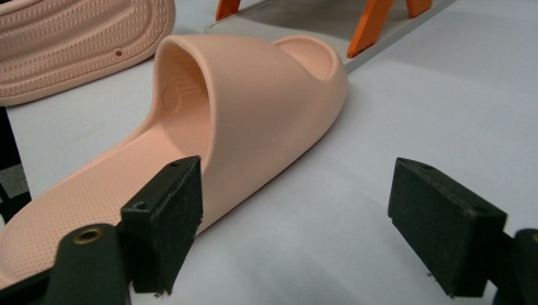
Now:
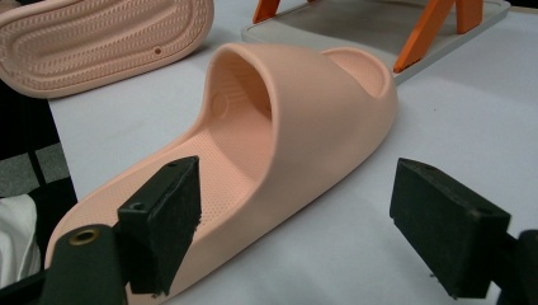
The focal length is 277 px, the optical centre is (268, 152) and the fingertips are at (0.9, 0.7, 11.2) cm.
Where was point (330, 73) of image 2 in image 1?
[274, 59]
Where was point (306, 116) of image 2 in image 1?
[246, 101]
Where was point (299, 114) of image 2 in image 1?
[239, 101]
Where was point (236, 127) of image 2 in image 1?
[190, 120]
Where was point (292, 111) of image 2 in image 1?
[230, 97]
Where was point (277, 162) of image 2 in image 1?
[218, 148]
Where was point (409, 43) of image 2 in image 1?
[359, 28]
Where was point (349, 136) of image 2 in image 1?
[296, 119]
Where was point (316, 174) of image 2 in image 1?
[267, 157]
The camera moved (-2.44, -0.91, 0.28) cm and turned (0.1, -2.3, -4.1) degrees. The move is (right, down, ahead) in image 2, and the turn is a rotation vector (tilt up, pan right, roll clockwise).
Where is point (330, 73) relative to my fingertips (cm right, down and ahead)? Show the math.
Match in image 1: (274, 59)
Lens distortion: small
Corrected for the turn = (274, 59) rotated by (-0.1, 2.3, 4.1) degrees = (292, 60)
Shift in x = 292 - 330 = -38 px
Pixels from centre = 292 - 268 = 24 px
Depth = (focal length * move right - pixels from centre * move ahead) / shift = (277 * (-2.44) - 24 * 0.28) / (-38) = (-675.88 - 6.72) / (-38) = -682.6 / (-38) = 18.0 cm
Right of the camera = (x - centre x) * depth / focal length = (330 - 268) * 18.0 / 277 = 4.0 cm
Down from the camera = (y - centre y) * depth / focal length = (73 - 152) * 18.0 / 277 = -5.1 cm
Offset = (right, down, depth) - fingertips = (4.0, -5.1, 18.0) - (0.9, 0.7, 11.2) = (3.1, -5.8, 6.8) cm
Between the fingers? no
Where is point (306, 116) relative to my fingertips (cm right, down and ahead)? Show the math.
Match in image 1: (246, 101)
Lens distortion: small
Corrected for the turn = (246, 101) rotated by (-0.1, 2.3, 4.1) degrees = (261, 101)
Shift in x = 261 - 306 = -45 px
Pixels from centre = 261 - 268 = -7 px
Depth = (focal length * move right - pixels from centre * move ahead) / shift = (277 * (-2.44) - (-7) * 0.28) / (-45) = (-675.88 - (-1.96)) / (-45) = -673.92 / (-45) = 15.0 cm
Right of the camera = (x - centre x) * depth / focal length = (306 - 268) * 15.0 / 277 = 2.1 cm
Down from the camera = (y - centre y) * depth / focal length = (116 - 152) * 15.0 / 277 = -1.9 cm
Offset = (right, down, depth) - fingertips = (2.1, -1.9, 15.0) - (0.9, 0.7, 11.2) = (1.2, -2.6, 3.8) cm
Between the fingers? no
